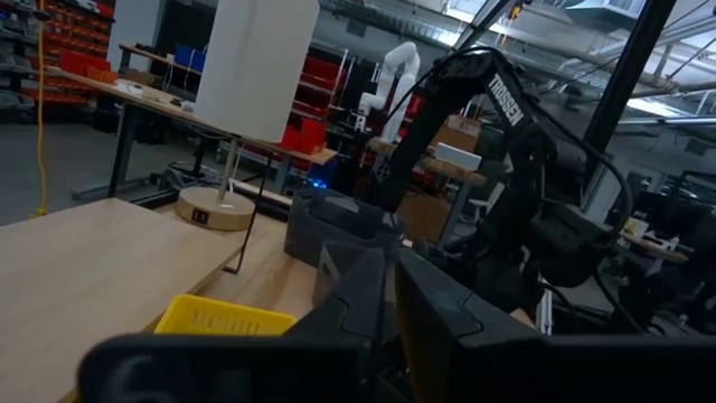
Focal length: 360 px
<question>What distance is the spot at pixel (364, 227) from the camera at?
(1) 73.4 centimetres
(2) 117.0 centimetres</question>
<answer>1</answer>
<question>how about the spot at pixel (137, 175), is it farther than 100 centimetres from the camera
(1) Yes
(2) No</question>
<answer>1</answer>
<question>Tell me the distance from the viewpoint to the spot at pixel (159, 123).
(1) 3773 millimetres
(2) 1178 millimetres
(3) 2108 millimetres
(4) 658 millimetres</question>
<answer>1</answer>
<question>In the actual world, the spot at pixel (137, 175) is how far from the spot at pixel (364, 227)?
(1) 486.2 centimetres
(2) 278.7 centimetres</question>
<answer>2</answer>
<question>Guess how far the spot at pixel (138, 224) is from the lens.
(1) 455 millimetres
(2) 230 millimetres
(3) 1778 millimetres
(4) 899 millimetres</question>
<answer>1</answer>
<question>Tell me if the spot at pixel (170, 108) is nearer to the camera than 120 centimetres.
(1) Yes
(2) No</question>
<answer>2</answer>
